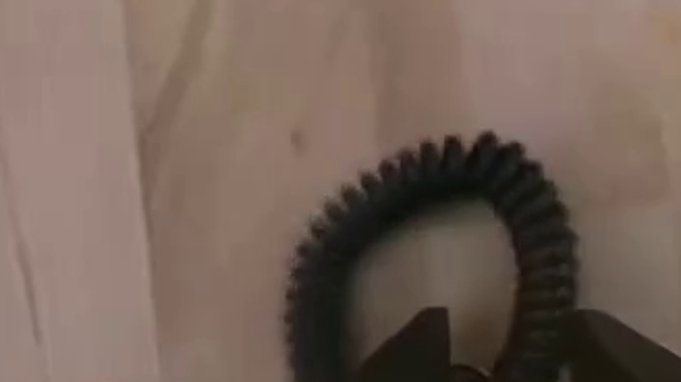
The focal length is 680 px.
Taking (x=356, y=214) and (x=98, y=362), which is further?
(x=98, y=362)

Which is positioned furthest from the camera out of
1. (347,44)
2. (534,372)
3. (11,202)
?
(11,202)

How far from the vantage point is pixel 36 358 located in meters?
0.13

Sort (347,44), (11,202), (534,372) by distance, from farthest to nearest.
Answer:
1. (11,202)
2. (347,44)
3. (534,372)

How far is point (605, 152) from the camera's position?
0.10 m

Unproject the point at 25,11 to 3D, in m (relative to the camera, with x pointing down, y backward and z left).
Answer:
(-0.032, -0.134, 0.055)

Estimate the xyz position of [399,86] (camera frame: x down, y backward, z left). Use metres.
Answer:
(-0.017, -0.110, -0.010)

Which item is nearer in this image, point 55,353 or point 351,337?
point 351,337

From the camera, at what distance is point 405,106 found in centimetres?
11.0

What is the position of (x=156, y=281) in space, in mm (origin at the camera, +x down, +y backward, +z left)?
(16, -124, 31)

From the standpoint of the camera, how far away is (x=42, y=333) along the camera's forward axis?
0.13m

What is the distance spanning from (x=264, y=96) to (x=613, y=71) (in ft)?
0.19

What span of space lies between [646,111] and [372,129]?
0.04m

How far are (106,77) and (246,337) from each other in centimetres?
5.2

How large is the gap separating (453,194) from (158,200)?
0.174 ft

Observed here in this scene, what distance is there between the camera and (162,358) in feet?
0.40

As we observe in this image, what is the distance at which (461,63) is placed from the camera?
0.350 ft

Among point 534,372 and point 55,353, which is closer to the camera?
point 534,372

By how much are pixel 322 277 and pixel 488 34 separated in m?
0.05

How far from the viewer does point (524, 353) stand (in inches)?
3.68

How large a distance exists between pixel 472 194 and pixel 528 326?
0.02 m

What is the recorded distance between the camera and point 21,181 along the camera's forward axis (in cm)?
13.3

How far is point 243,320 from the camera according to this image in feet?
0.39
